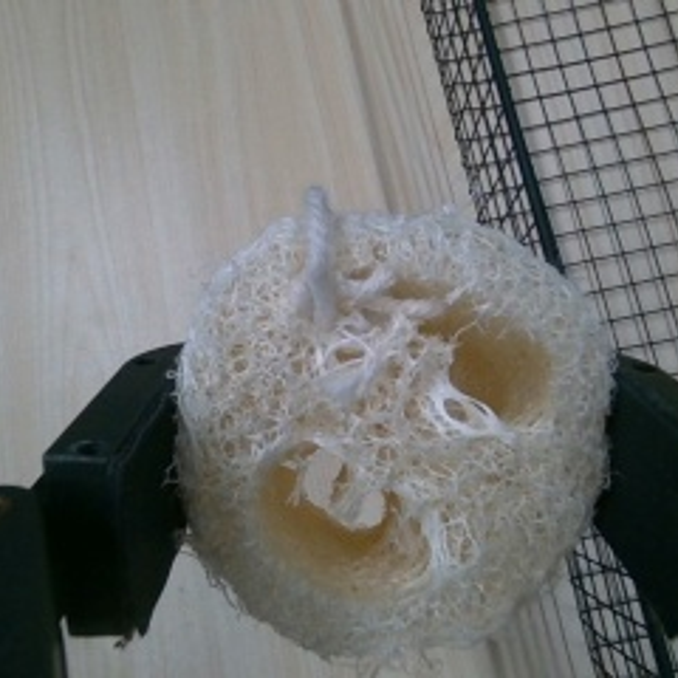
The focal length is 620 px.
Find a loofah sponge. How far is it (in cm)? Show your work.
Location: (394, 388)
Endpoints: (179, 398), (602, 472)
Apparent size = sqrt((602 - 179)^2 + (472 - 398)^2) = 429 px
Real size ≈ 5.7 cm
Depth = focal length * real size / apparent size = 620 * 5.7 / 429 = 8.2 cm
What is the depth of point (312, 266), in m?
0.08
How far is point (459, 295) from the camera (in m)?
0.08
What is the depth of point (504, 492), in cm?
7.6
